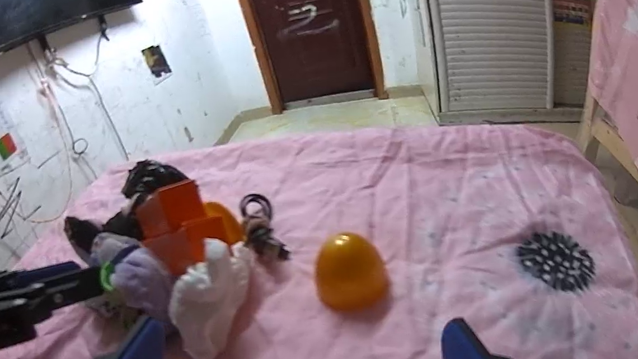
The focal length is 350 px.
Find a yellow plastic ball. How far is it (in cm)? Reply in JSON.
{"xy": [350, 271], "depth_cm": 17.4}
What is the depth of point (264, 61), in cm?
237.2
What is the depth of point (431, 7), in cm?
144.7
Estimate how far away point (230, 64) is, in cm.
243.0
